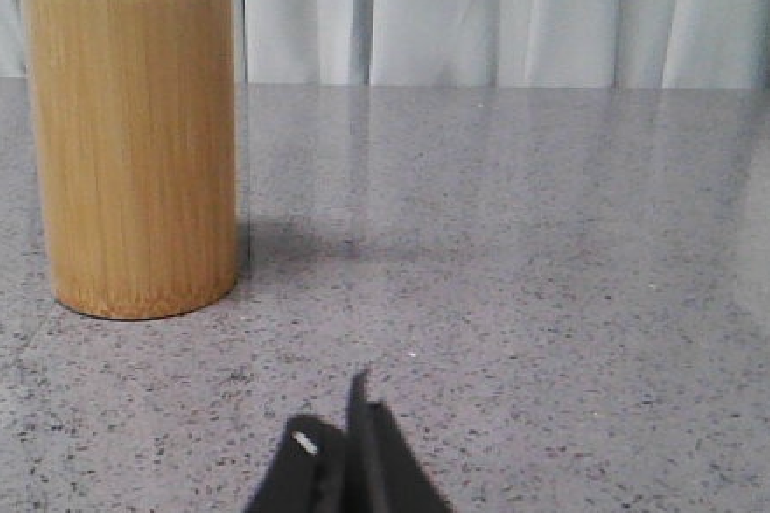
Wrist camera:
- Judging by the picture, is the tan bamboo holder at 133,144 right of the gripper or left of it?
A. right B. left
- B.
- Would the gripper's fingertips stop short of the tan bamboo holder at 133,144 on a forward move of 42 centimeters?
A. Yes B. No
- B.
